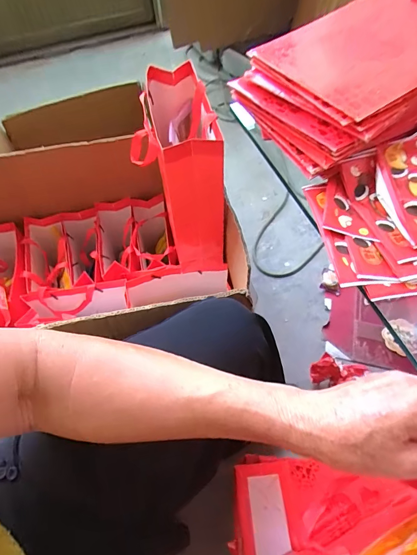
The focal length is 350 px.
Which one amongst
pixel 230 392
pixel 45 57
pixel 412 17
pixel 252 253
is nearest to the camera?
pixel 230 392

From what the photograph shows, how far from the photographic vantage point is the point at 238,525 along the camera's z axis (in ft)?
1.600

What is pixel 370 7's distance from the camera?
0.503 metres

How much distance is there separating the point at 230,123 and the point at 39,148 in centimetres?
93.1

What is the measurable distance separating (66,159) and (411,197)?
22.52 inches

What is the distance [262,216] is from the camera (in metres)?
1.064

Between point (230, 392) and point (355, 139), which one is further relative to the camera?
point (355, 139)

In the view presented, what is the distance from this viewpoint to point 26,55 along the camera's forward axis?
5.979 ft

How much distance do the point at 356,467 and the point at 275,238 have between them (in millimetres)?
813

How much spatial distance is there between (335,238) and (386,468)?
230 mm

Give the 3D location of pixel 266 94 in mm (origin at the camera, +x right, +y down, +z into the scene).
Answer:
(75, -237, 459)

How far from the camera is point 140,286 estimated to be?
653 mm

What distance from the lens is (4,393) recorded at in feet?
0.840

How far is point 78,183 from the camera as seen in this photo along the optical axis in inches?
28.29

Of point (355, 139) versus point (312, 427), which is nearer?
point (312, 427)

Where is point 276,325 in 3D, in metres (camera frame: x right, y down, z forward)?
(0.162, 0.115, 0.847)

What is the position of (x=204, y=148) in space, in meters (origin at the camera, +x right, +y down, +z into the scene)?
(-0.005, -0.150, 0.413)

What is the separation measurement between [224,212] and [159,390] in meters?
0.329

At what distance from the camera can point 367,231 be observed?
1.288 ft

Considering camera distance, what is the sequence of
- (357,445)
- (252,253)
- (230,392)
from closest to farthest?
(357,445), (230,392), (252,253)

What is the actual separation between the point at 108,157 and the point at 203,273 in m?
0.288

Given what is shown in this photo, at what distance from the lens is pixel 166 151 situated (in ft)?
1.336

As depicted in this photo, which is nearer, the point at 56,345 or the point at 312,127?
the point at 56,345
